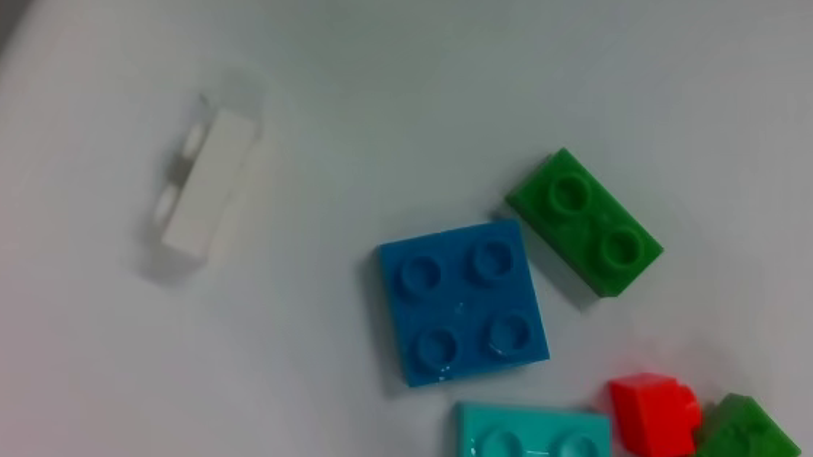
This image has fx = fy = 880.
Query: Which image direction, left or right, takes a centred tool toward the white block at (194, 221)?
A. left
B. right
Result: A.
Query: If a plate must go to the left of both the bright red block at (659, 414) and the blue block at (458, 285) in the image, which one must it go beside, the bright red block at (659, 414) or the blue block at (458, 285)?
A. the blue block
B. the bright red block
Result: A.
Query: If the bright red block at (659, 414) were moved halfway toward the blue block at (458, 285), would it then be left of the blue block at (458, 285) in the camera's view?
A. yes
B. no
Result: B.
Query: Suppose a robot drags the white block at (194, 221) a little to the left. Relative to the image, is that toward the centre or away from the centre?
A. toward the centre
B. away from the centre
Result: B.
